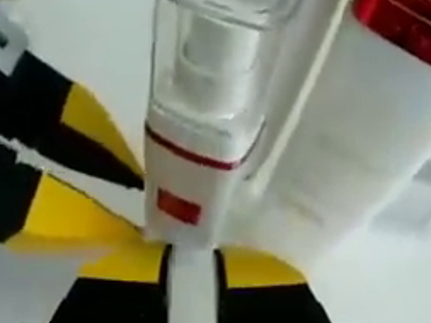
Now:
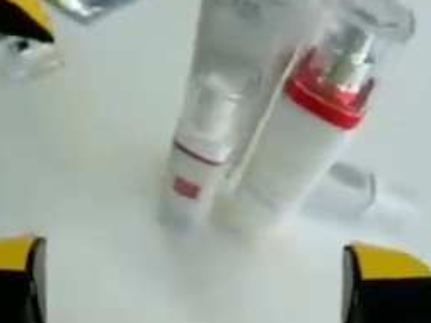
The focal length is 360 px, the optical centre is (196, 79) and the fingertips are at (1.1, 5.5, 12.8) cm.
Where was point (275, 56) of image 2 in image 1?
out of view
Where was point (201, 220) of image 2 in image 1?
[207, 255]
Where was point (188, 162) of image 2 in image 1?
[177, 164]
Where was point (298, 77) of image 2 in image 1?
out of view
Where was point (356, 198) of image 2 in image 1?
[430, 197]
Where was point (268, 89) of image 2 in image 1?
[318, 19]
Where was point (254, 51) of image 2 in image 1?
out of view
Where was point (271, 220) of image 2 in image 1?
[322, 240]
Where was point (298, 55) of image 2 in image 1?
out of view
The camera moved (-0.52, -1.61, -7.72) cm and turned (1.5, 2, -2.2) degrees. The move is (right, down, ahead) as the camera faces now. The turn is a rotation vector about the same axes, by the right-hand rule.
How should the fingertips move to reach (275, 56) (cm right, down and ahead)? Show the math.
In image 1: out of view, so can't triangulate
Depth ≈ 15.8 cm
Right of the camera = (x − centre x) × depth ÷ focal length = (275 − 196) × 15.8 ÷ 360 = 3.5 cm
Down from the camera = (y − centre y) × depth ÷ focal length = (56 − 79) × 15.8 ÷ 360 = -1.0 cm
From the fingertips = (right, down, depth) − fingertips = (3.5, -1.0, 15.8) − (1.1, 5.5, 12.8) = (2.4, -6.5, 3.0) cm
Between the fingers? no
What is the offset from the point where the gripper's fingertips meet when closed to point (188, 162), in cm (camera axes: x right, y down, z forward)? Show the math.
In image 1: (177, 164)
Lens distortion: small
Without the rotation = (177, 164) rotated by (-1.5, -2, 2.2) degrees = (161, 173)
Disparity in x = 161 − 188 = -27 px
Pixels from centre = 161 − 196 = -35 px
Depth = (focal length × move right − pixels from centre × move ahead) ÷ disparity = (360 × (-0.52) − (-35) × (-7.72)) ÷ (-27) = (-187.2 − 270.2) ÷ (-27) = -457.4 ÷ (-27) = 16.9 cm
Right of the camera = (x − centre x) × depth ÷ focal length = (188 − 196) × 16.9 ÷ 360 = -0.4 cm
Down from the camera = (y − centre y) × depth ÷ focal length = (162 − 79) × 16.9 ÷ 360 = 3.9 cm
From the fingertips = (right, down, depth) − fingertips = (-0.4, 3.9, 16.9) − (1.1, 5.5, 12.8) = (-1.5, -1.6, 4.1) cm
Between the fingers? no
